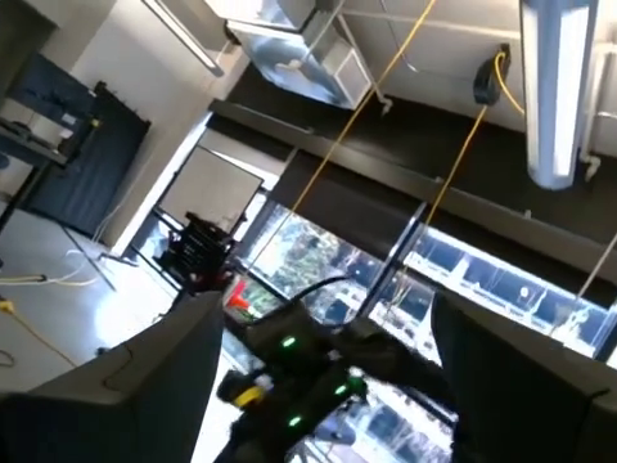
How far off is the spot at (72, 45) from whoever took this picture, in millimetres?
3988
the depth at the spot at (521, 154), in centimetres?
320.9
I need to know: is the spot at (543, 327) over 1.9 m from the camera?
Yes
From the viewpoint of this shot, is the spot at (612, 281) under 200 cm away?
No
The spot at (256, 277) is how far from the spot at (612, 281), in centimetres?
278.5
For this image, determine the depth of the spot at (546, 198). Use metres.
3.046
